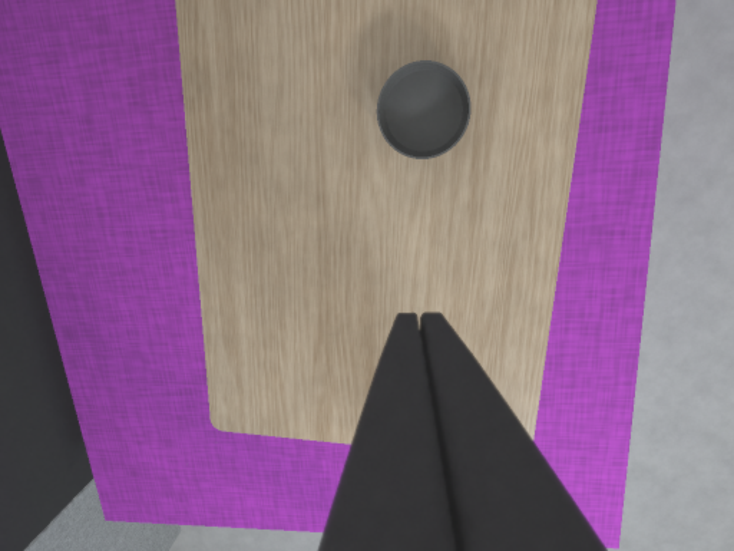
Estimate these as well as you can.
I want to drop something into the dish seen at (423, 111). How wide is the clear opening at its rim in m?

0.075

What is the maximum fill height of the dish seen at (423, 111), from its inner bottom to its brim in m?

0.022

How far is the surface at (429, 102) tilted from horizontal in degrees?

0

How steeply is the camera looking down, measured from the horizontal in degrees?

71

